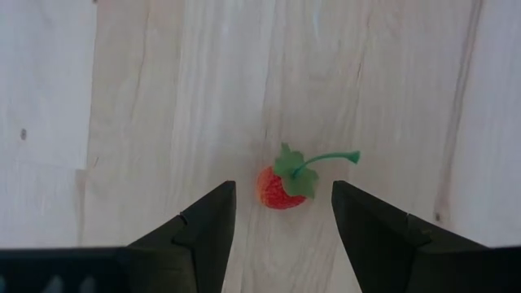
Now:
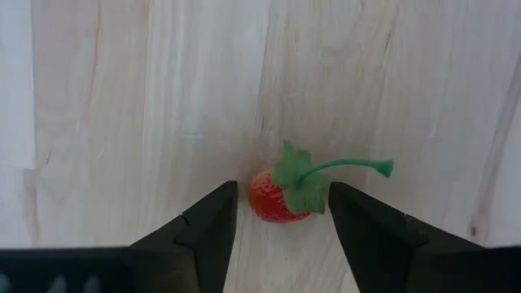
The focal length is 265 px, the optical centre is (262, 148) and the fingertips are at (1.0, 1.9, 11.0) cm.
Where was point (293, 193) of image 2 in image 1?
[289, 181]
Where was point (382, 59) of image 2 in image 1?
[355, 82]
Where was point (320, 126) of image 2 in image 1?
[310, 133]
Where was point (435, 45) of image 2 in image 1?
[394, 72]
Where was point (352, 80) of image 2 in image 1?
[334, 98]
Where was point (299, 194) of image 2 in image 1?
[294, 181]
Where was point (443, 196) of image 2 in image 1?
[409, 187]
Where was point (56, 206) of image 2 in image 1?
[99, 201]
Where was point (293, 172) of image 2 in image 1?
[289, 166]
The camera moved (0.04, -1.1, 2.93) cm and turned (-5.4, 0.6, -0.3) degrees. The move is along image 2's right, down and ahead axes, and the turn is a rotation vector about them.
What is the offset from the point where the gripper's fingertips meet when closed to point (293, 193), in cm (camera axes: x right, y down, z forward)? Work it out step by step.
Same point in image 1: (289, 181)
Lens distortion: small
Without the rotation = (289, 181) rotated by (5.4, -0.6, 0.3) degrees = (286, 156)
Parallax in y = 156 - 193 = -37 px
Pixels from centre = 156 - 148 = 8 px
Depth = (focal length * move down - pixels from centre * move ahead) / parallax = (265 * (-1.1) - 8 * 2.93) / (-37) = (-291.5 - 23.44) / (-37) = -314.94 / (-37) = 8.5 cm
Right of the camera = (x - centre x) * depth / focal length = (293 - 262) * 8.5 / 265 = 1.0 cm
Down from the camera = (y - centre y) * depth / focal length = (193 - 148) * 8.5 / 265 = 1.4 cm
Offset = (right, down, depth) - fingertips = (1.0, 1.4, 8.5) - (1.0, 1.9, 11.0) = (0.0, -0.5, -2.5) cm
Is that point where the fingertips would close? maybe
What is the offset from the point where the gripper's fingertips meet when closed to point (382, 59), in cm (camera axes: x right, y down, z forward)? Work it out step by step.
Same point in image 1: (355, 82)
Lens distortion: small
Without the rotation = (355, 82) rotated by (5.4, -0.6, 0.3) degrees = (355, 56)
Parallax in x = 355 - 382 = -27 px
Pixels from centre = 355 - 262 = 93 px
Depth = (focal length * move right - pixels from centre * move ahead) / parallax = (265 * 0.04 - 93 * 2.93) / (-27) = (10.6 - 272.49) / (-27) = -261.89 / (-27) = 9.7 cm
Right of the camera = (x - centre x) * depth / focal length = (382 - 262) * 9.7 / 265 = 4.4 cm
Down from the camera = (y - centre y) * depth / focal length = (59 - 148) * 9.7 / 265 = -3.3 cm
Offset = (right, down, depth) - fingertips = (4.4, -3.3, 9.7) - (1.0, 1.9, 11.0) = (3.4, -5.2, -1.3) cm
Is that point where the fingertips would close? no
